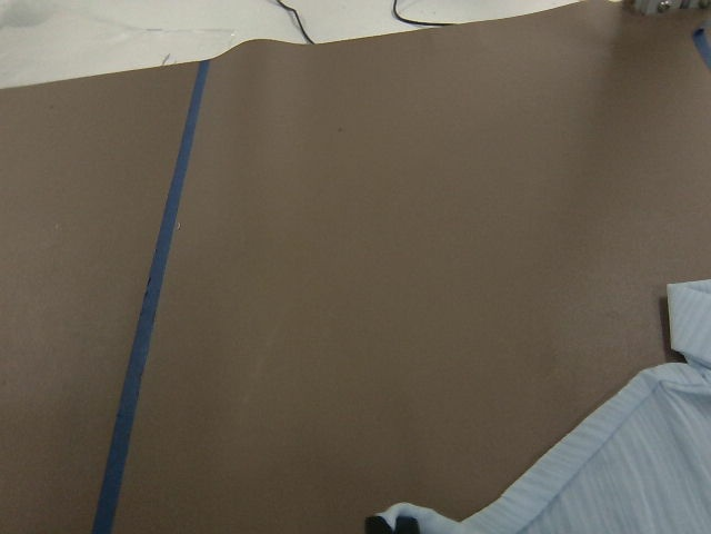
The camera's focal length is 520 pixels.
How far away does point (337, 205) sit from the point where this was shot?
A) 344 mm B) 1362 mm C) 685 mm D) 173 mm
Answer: A)
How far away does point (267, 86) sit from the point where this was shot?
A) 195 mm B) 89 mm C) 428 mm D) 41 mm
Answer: C)
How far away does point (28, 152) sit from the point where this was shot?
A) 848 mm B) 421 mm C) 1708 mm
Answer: B)
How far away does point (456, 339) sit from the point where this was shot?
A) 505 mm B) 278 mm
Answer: B)
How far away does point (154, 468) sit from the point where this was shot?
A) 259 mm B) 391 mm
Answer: A)
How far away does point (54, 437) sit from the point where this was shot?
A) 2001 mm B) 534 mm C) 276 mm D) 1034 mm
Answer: C)
